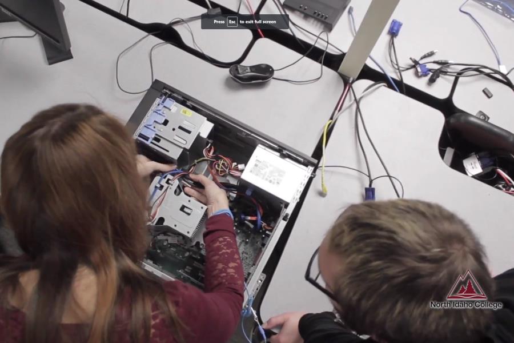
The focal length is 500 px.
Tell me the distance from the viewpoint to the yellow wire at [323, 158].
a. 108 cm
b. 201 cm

a

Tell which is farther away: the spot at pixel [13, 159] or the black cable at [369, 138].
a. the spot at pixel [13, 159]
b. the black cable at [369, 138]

b

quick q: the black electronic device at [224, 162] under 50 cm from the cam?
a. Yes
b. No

b

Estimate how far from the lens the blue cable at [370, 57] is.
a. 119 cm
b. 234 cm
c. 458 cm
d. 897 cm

a

